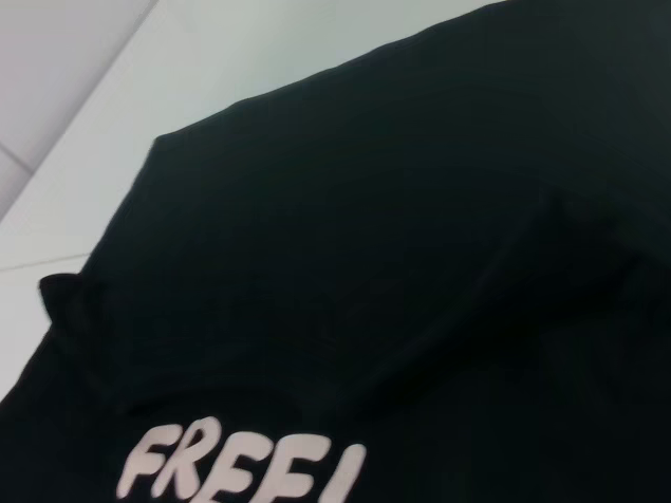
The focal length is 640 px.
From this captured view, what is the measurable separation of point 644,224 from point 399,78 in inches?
10.07

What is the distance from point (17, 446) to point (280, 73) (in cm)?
41.9

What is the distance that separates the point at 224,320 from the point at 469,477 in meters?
0.22

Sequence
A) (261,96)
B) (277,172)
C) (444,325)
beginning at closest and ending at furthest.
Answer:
(444,325), (277,172), (261,96)

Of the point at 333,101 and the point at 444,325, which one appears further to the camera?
the point at 333,101

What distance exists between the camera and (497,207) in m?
0.38

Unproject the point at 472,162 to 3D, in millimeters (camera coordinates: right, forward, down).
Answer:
(88, 409, -57)

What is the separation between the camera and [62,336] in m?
0.56

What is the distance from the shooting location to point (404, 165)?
445mm

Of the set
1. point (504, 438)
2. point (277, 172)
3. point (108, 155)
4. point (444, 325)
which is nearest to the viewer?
point (504, 438)

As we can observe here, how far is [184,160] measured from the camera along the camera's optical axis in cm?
64.2

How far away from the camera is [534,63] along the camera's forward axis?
1.413ft

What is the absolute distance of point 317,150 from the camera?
51.6 cm

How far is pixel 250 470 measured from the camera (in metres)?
0.35

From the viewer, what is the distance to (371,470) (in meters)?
0.31

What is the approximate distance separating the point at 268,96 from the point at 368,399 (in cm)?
37.4

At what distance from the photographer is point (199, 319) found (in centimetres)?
46.5

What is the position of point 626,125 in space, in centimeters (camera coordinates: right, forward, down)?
(16.1, 35.6, -7.0)

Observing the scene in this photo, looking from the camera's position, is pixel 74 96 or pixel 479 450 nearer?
pixel 479 450

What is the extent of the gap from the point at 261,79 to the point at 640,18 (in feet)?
1.28

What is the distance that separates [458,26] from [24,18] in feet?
2.38

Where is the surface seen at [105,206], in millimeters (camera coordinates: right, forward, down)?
(-250, 702, -49)

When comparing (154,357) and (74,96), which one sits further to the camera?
(74,96)
